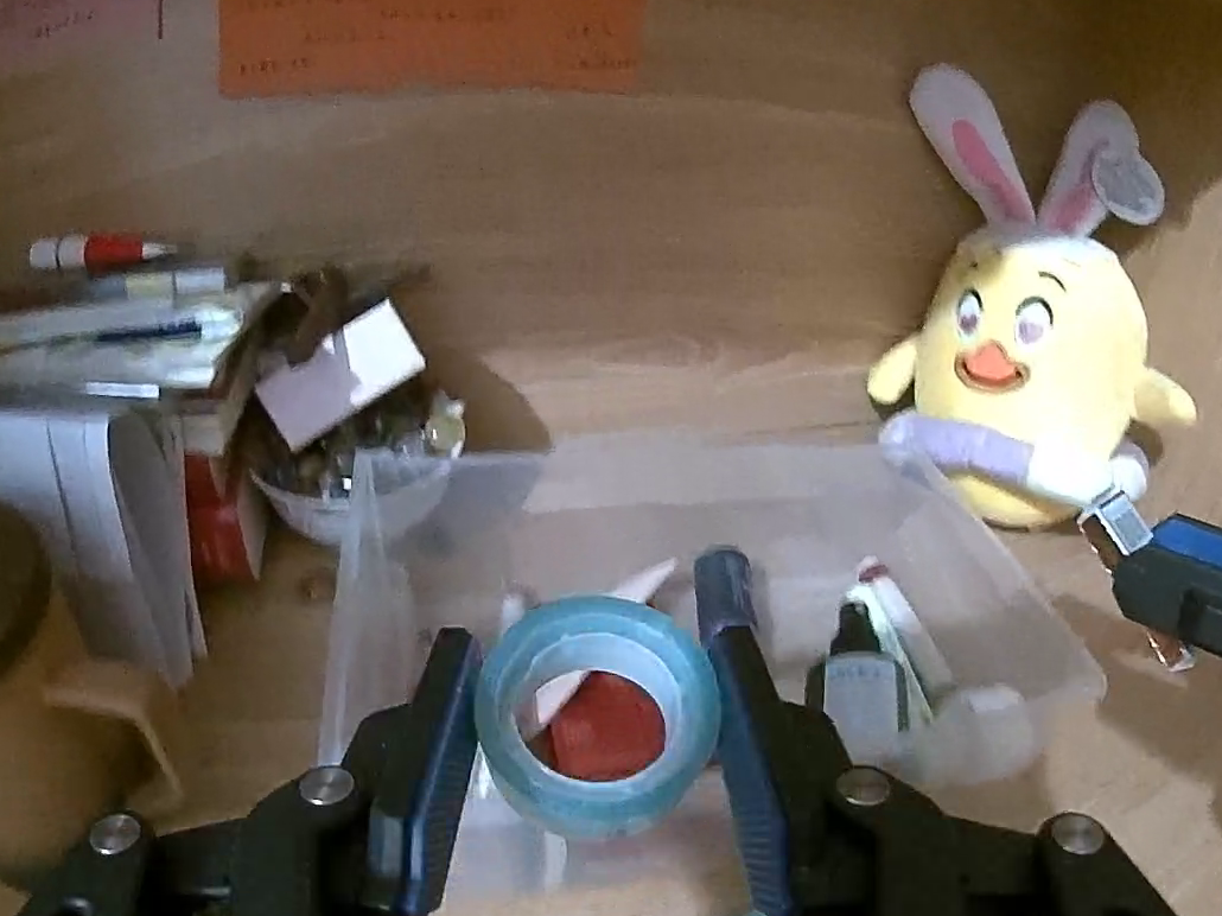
### Suppose you trimmed away the right half of the picture. Would most of the yellow plush chick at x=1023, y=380 remain?
A: yes
B: no
B

### A guess about which side of the yellow plush chick the brown mug is on turned out correct. Which side was guessed, right or left?
A: left
B: right
A

### Should I advise someone starting from the blue-tinted tape roll to search to the right in the image for the brown mug?
A: yes
B: no
B

### Rebuilding this photo as paper cutout layers, should the blue-tinted tape roll be placed behind the yellow plush chick?
A: yes
B: no
B

